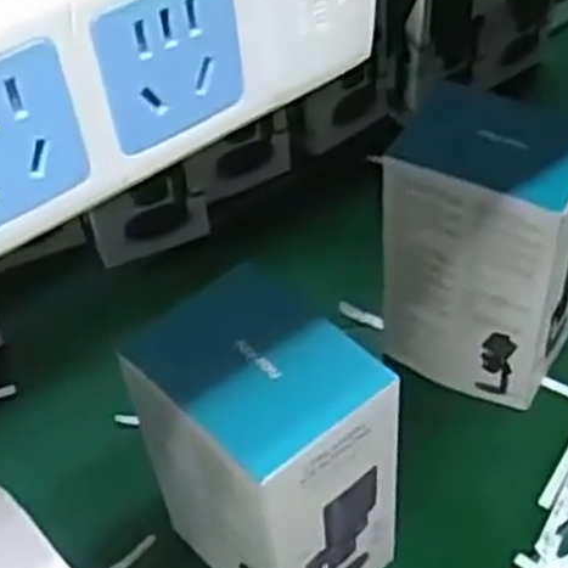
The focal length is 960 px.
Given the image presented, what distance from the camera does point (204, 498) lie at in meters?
0.650

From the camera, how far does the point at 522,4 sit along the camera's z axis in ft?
3.675

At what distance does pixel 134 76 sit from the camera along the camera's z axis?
0.211 meters

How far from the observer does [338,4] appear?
0.237 m

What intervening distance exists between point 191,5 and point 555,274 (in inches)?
22.72

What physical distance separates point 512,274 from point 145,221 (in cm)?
40.3

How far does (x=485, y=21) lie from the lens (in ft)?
3.625

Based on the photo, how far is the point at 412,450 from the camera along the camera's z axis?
0.800m

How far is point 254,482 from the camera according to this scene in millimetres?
553

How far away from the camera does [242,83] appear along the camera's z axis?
23.1 cm

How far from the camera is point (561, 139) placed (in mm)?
752

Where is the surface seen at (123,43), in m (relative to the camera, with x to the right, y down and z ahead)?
(-0.032, -0.048, 0.205)

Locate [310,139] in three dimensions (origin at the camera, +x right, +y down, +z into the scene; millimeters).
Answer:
(33, -162, 1121)

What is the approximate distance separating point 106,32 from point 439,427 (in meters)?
0.667

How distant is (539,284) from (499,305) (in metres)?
0.048

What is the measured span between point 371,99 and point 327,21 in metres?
0.908

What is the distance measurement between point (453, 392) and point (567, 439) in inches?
4.31

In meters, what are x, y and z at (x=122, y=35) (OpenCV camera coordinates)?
(-0.032, -0.049, 0.205)
